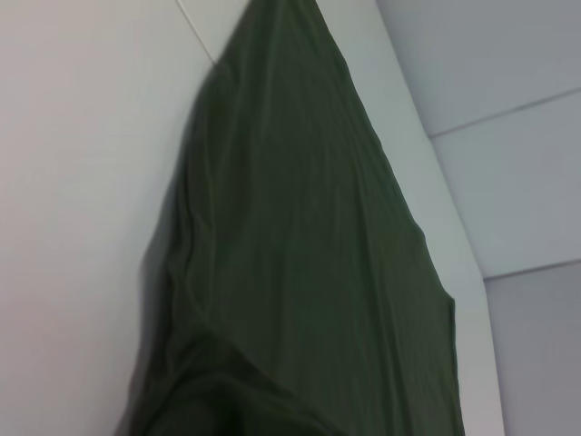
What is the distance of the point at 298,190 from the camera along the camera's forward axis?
1.202 feet

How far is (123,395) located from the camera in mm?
188

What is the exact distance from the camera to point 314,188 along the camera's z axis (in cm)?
39.3

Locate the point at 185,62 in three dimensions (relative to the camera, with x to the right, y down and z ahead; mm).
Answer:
(-50, -81, 283)

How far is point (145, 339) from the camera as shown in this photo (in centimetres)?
20.4

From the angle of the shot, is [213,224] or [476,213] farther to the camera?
[476,213]

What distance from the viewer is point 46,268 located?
173mm

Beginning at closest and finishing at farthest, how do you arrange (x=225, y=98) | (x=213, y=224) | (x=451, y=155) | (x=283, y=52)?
(x=213, y=224), (x=225, y=98), (x=283, y=52), (x=451, y=155)

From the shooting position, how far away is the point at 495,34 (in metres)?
0.84

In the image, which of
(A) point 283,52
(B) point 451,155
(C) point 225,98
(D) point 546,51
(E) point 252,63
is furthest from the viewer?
(B) point 451,155

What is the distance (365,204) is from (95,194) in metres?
0.33

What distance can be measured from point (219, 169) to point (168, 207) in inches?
1.80

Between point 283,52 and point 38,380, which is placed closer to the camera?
point 38,380

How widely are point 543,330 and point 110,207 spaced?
0.98 m

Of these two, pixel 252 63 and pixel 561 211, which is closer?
pixel 252 63

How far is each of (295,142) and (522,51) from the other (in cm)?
62.0

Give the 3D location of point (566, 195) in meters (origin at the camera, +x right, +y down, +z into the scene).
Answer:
(0.497, -0.046, 0.983)

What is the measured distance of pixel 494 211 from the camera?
1.03m

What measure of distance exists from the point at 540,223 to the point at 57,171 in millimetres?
1005

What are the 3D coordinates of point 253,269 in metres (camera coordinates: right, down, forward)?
(-0.016, 0.025, 0.285)

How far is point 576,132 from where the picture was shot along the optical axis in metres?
0.91

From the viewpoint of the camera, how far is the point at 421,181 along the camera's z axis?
2.589ft

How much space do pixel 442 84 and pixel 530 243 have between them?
14.75 inches
